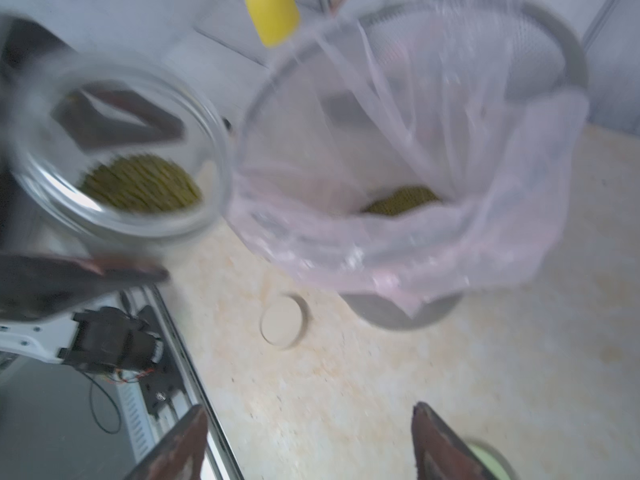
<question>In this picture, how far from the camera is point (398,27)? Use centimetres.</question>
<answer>27.0</answer>
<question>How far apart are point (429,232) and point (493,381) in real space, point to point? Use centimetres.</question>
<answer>26.5</answer>
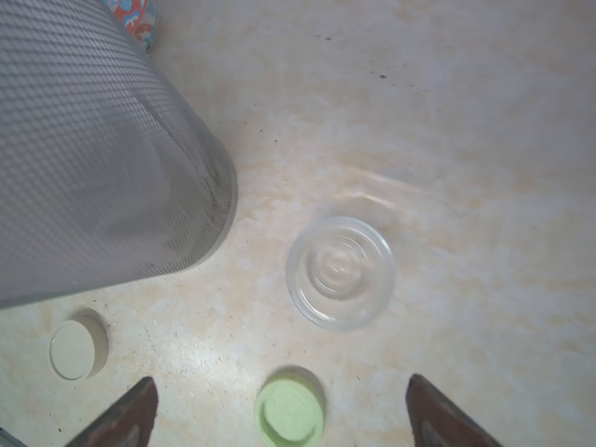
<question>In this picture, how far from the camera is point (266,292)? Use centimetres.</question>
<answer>29.3</answer>
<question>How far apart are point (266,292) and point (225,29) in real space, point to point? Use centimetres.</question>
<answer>31.6</answer>
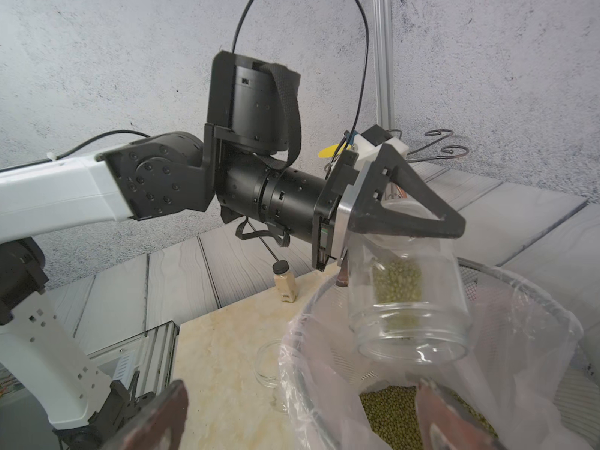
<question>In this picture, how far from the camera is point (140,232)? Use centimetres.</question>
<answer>59.8</answer>
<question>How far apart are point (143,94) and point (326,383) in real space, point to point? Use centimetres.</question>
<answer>57.8</answer>
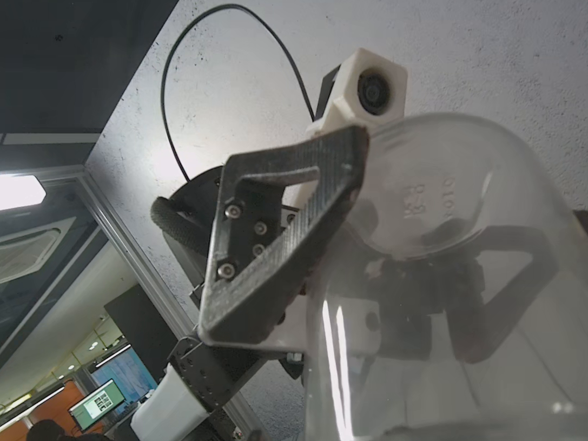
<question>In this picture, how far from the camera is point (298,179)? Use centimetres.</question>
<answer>11.0</answer>
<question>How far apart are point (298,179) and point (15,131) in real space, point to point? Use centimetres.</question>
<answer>236.8</answer>
